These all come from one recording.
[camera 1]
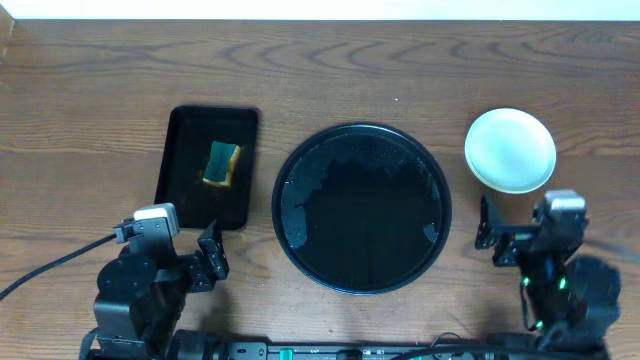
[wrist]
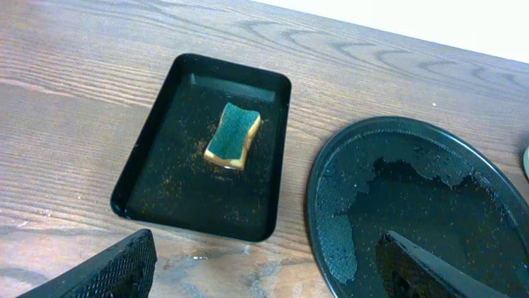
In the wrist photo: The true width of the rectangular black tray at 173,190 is 193 mm.
